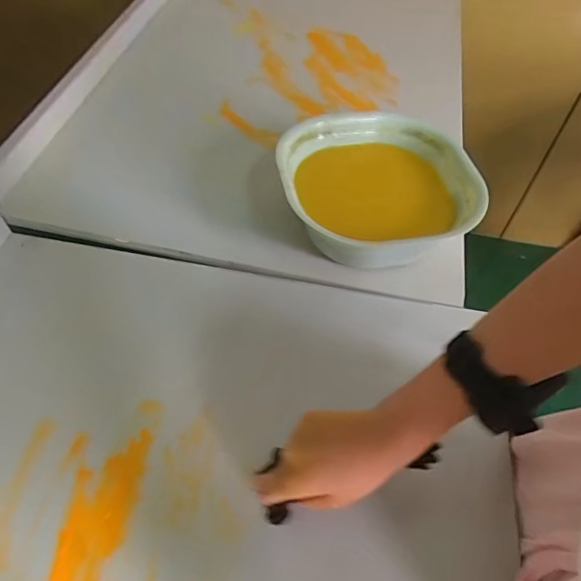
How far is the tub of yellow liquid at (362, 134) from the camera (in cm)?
63.0
